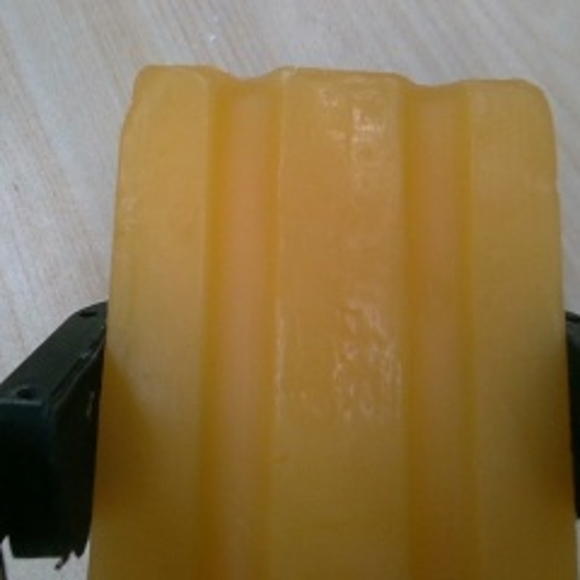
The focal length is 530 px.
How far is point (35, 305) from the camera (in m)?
0.120
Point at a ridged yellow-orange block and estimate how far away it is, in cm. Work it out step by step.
Location: (337, 416)
Opposite edges: (109, 323), (561, 323)
Span in pixels = 561 - 109 = 452 px
True span ≈ 6.9 cm
Distance from the camera = focal length * true span / span in pixels = 530 * 6.9 / 452 = 8.1 cm
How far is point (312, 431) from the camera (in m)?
0.076
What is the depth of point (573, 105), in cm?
13.0
